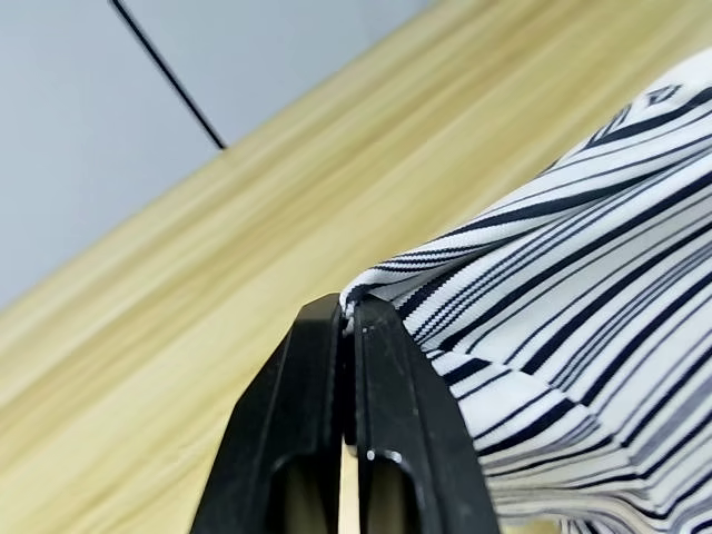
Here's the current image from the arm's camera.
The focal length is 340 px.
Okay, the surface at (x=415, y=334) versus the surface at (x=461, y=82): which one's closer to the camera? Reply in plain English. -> Comparing how far the surface at (x=415, y=334) and the surface at (x=461, y=82) are from the camera, the nearer is the surface at (x=415, y=334).
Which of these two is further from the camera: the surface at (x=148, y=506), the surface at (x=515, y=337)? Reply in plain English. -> Between the surface at (x=148, y=506) and the surface at (x=515, y=337), the object deeper in the scene is the surface at (x=148, y=506).
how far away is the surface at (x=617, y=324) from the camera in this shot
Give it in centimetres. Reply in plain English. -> From the viewpoint of this photo, the surface at (x=617, y=324) is 10.0 cm away.
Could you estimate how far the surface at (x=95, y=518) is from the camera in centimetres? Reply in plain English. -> The image puts the surface at (x=95, y=518) at a depth of 29.4 cm.
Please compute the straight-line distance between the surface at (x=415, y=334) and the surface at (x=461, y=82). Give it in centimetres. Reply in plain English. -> The 3D distance between the surface at (x=415, y=334) and the surface at (x=461, y=82) comes to 58.7 cm.
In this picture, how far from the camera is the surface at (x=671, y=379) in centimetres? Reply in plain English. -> Relative to the camera, the surface at (x=671, y=379) sits at a depth of 9.2 cm.
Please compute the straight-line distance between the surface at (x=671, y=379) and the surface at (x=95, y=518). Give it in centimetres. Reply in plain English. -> The surface at (x=95, y=518) lies at a distance from the surface at (x=671, y=379) of about 41.9 cm.
